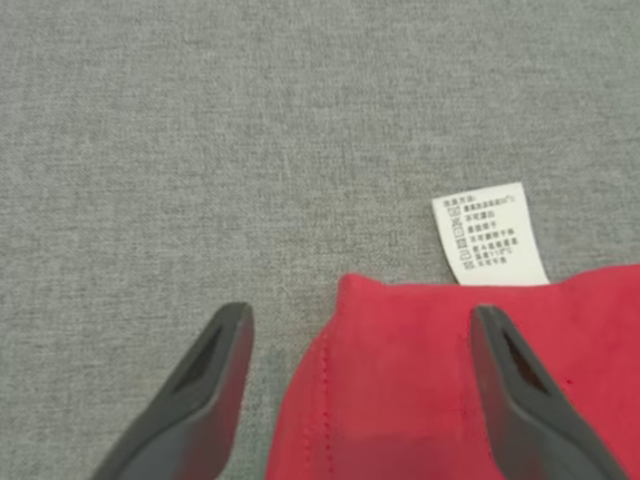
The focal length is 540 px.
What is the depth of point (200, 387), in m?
0.083
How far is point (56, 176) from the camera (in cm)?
15.1
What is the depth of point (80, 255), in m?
0.143
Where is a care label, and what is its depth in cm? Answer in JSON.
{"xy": [487, 233], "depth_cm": 14.8}
